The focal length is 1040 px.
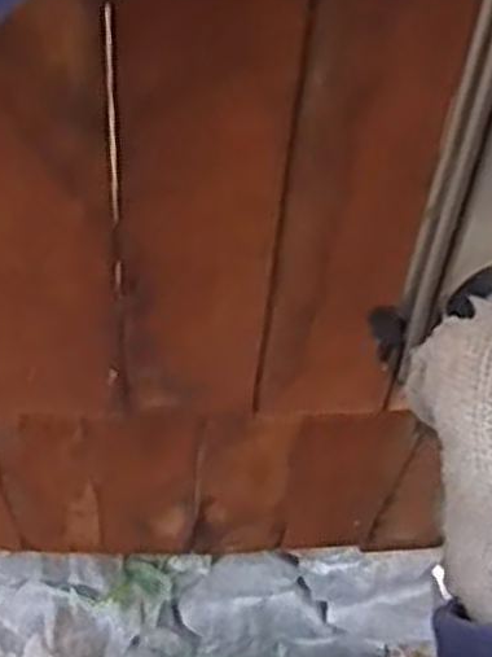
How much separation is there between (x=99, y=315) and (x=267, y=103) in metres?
0.158

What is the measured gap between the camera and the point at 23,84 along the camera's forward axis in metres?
0.442

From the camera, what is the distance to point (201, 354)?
0.589 metres

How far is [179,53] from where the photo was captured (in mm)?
423

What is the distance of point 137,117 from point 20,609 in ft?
2.384

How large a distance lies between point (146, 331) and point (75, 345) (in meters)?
0.042

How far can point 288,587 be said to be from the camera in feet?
3.373

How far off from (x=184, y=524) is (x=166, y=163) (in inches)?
18.58

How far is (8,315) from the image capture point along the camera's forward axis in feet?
1.824

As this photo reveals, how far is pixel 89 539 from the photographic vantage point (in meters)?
0.911

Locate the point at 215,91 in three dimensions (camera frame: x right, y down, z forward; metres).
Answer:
(-0.014, -0.097, 0.446)

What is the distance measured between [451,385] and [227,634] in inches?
34.76

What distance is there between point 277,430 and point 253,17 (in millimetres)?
384

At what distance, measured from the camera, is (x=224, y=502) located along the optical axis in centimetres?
84.1

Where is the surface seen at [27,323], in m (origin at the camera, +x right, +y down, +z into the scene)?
(-0.119, -0.003, 0.560)

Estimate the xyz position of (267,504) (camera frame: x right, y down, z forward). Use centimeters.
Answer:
(1.7, 14.4, 84.3)

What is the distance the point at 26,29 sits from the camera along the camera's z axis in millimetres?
421

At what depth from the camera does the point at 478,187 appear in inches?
13.86
